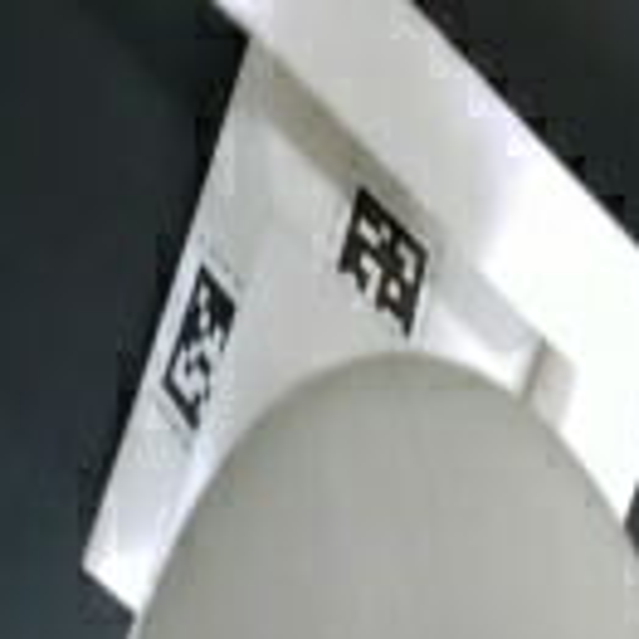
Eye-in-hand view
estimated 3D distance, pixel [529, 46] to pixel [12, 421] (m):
0.143
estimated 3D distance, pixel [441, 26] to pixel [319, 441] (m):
0.138
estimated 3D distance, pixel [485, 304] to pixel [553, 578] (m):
0.125
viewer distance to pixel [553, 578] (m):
0.067
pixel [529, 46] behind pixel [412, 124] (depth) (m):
0.030
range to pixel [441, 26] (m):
0.197
